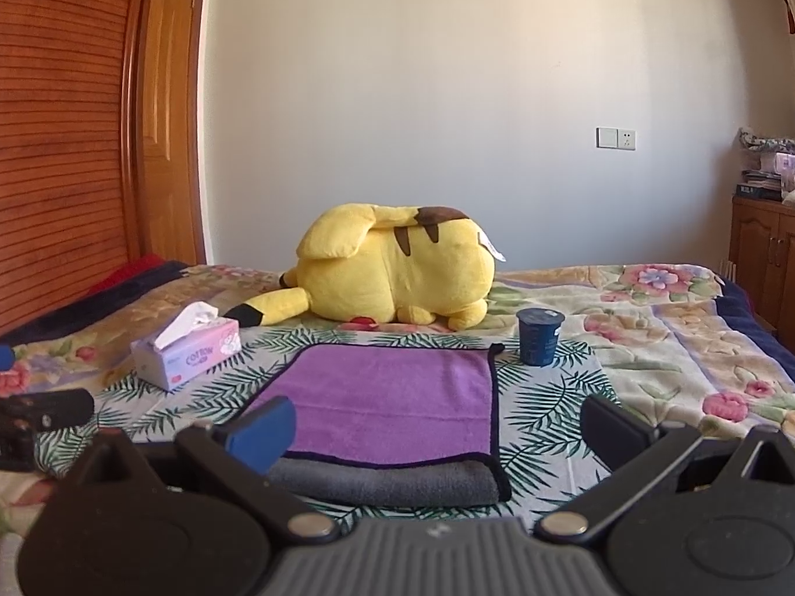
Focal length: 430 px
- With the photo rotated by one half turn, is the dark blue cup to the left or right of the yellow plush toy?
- left
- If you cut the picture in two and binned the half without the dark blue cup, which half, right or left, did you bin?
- left
